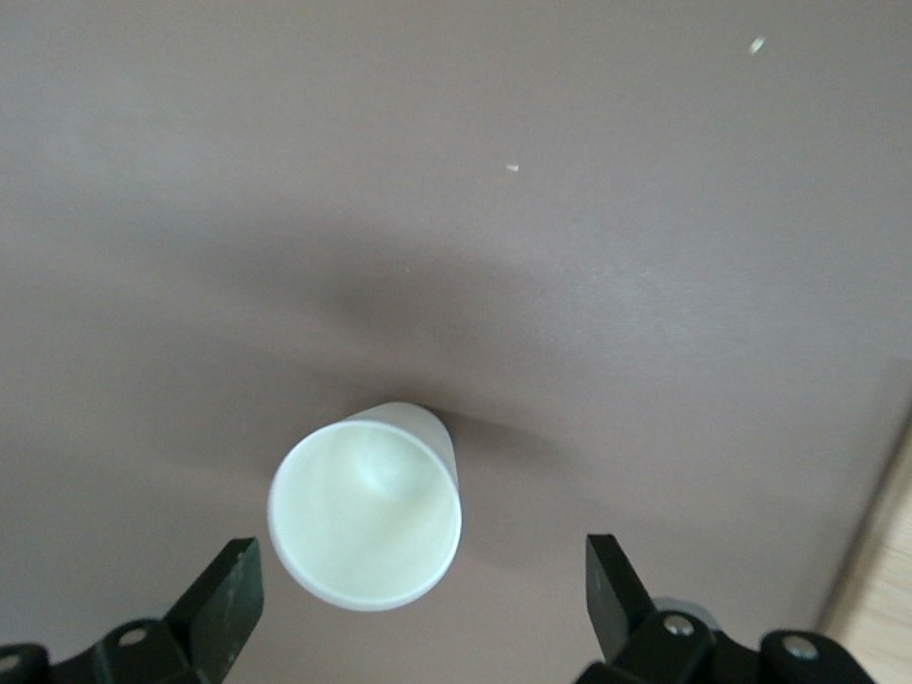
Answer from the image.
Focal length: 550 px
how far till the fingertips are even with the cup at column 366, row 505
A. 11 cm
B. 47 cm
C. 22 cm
A
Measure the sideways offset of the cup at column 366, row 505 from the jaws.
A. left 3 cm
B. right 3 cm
A
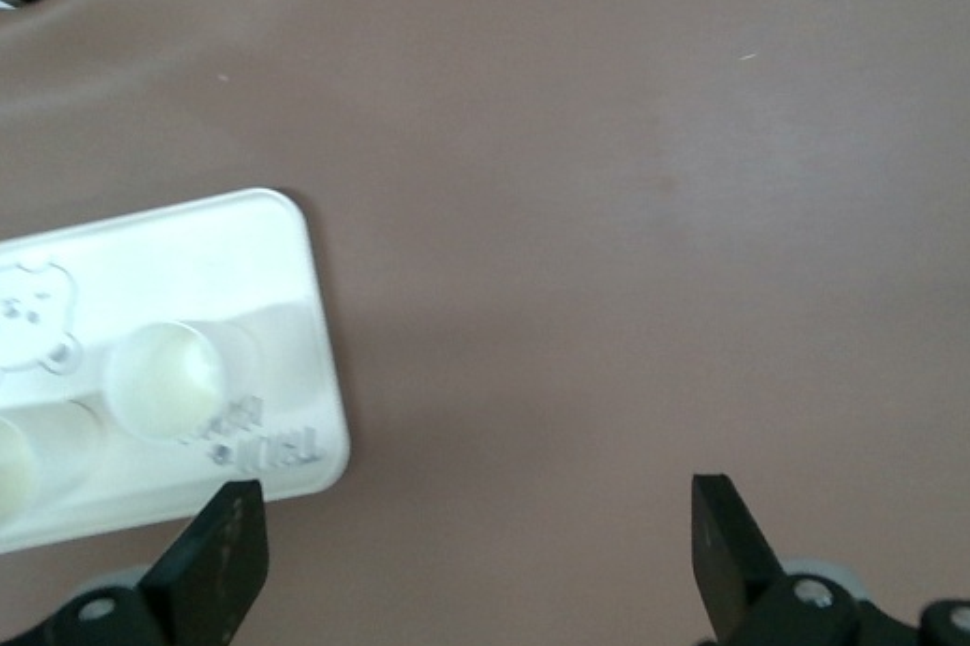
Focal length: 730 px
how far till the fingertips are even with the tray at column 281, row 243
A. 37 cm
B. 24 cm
A
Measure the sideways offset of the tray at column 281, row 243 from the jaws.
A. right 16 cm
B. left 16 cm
B
